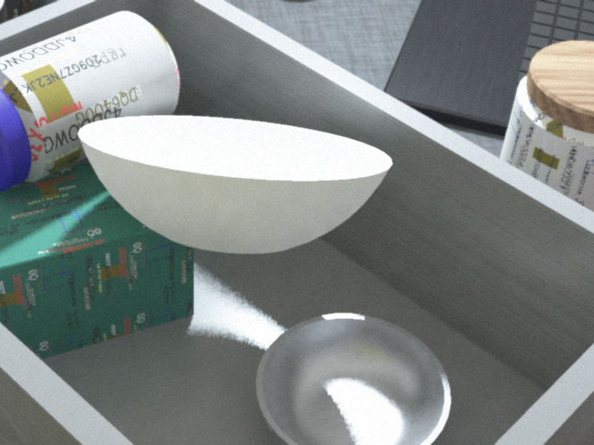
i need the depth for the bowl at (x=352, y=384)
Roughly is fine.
55 centimeters
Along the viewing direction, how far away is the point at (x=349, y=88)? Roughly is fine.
56 centimeters
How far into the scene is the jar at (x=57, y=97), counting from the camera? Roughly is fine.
52 centimeters
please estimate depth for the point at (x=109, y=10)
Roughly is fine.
63 centimeters
